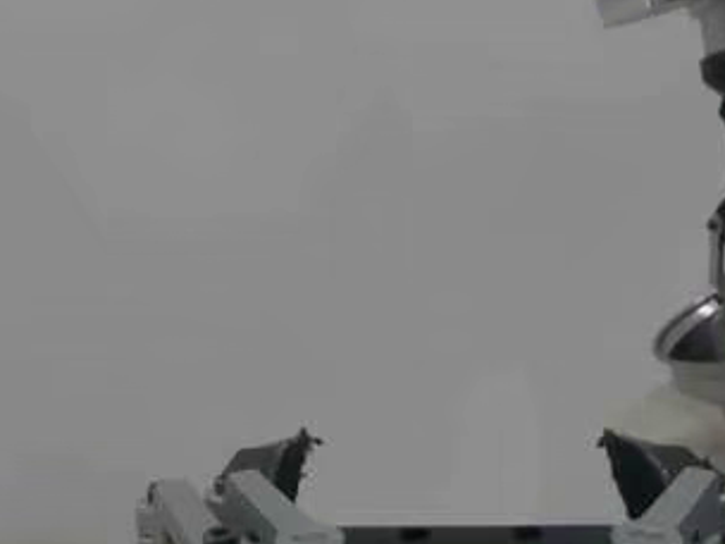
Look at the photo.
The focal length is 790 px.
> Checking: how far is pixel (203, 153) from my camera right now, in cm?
64.6 cm
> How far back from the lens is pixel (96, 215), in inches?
26.1 in
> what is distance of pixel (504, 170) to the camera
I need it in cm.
62.0 cm
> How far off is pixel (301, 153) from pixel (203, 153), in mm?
80 mm
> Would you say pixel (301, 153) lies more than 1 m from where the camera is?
no
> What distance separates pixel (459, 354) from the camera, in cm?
65.0 cm
